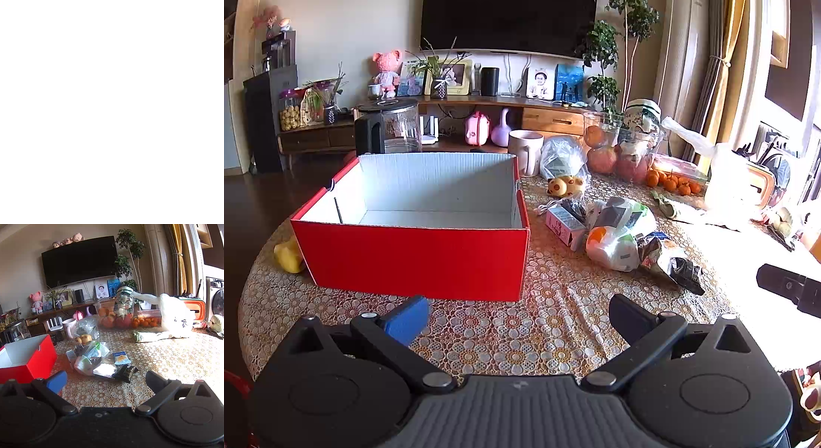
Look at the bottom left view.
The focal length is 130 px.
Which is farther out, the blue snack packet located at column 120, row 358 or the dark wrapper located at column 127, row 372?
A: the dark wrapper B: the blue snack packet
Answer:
B
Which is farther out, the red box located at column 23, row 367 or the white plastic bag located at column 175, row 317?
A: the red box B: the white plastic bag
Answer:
B
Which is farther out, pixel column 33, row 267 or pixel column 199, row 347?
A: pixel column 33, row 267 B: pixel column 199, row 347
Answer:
A
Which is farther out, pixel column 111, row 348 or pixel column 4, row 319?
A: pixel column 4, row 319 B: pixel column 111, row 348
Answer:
A
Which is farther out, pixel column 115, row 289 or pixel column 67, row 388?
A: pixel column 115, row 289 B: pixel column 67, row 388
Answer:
A
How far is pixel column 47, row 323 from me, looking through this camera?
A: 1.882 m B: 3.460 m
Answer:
A
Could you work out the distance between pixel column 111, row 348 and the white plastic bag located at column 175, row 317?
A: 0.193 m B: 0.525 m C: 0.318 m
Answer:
C
